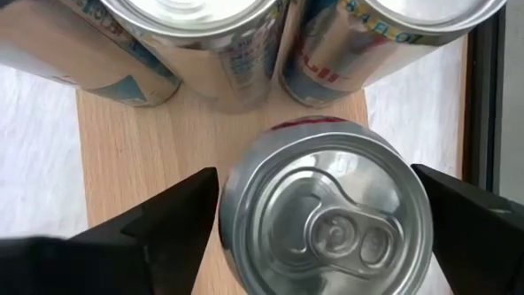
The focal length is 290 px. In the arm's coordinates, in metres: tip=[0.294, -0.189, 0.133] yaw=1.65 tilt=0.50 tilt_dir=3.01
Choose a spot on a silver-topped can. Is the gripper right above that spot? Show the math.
Silver-topped can: pixel (327, 211)
Going straight down, the gripper lands at: (308, 184)
Error right in the image: about -0.002 m
Error up in the image: about -0.006 m
Image right, in the arm's axes = (cos(yaw), sin(yaw)) = (cos(1.65), sin(1.65)) = (-0.079, 0.997)
Image up, in the arm's axes = (-sin(yaw), cos(yaw)) = (-0.997, -0.079)
Move = error right * image right + error up * image up = -0.002 * (-0.079, 0.997) + (-0.006) * (-0.997, -0.079) = (0.006, -0.002) m
New position = tip + move = (0.294, -0.189) + (0.006, -0.002) = (0.300, -0.191) m
Distance to move = sqrt(0.006^2 + (-0.002)^2) = 0.006 m
Lined up (within 0.02 m)? 0.006 < 0.02, so yes
